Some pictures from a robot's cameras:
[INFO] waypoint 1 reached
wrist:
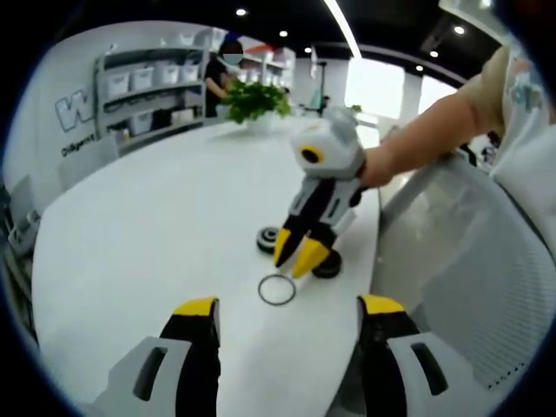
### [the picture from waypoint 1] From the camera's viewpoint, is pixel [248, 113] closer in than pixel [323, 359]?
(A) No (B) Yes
A

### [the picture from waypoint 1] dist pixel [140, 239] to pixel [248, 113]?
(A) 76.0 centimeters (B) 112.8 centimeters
A

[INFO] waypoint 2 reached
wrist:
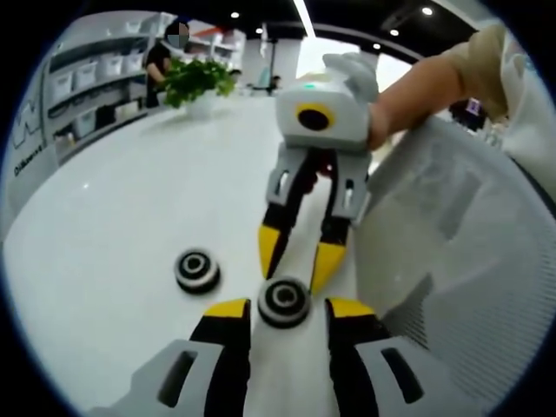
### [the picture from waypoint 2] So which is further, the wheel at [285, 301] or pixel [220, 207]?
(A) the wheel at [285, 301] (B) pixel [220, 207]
B

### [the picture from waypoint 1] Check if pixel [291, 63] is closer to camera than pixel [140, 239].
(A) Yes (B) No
B

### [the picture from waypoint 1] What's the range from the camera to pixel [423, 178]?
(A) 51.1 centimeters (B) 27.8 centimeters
B

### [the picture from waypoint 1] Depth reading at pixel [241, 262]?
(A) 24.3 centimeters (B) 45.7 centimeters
A

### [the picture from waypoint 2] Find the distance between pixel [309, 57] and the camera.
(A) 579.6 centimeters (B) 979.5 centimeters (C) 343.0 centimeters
C

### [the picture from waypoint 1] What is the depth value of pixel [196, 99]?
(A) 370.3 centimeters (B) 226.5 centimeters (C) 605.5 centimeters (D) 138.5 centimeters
B

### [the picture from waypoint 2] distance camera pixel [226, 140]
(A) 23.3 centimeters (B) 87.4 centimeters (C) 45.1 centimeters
C

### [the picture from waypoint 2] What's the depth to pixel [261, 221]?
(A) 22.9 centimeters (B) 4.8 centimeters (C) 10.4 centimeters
A

